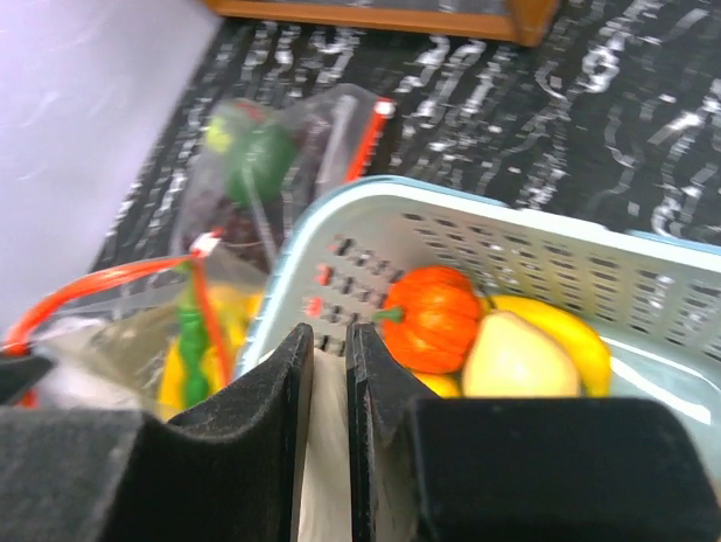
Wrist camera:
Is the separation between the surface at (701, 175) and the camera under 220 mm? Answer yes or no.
no
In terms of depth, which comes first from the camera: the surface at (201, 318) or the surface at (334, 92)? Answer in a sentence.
Between the surface at (201, 318) and the surface at (334, 92), the one closer to the camera is the surface at (201, 318).
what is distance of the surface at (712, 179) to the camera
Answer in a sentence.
The distance from the camera to the surface at (712, 179) is 336 mm.
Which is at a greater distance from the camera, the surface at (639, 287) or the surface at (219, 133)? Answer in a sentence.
Between the surface at (639, 287) and the surface at (219, 133), the more distant from the lens is the surface at (219, 133).
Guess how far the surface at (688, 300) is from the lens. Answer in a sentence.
The surface at (688, 300) is at a depth of 225 mm.
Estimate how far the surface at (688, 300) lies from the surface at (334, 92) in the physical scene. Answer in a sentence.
distance from the surface at (334, 92) to the surface at (688, 300) is roughly 381 mm
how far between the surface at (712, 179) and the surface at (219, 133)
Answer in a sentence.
The estimated distance from the surface at (219, 133) to the surface at (712, 179) is 452 mm.
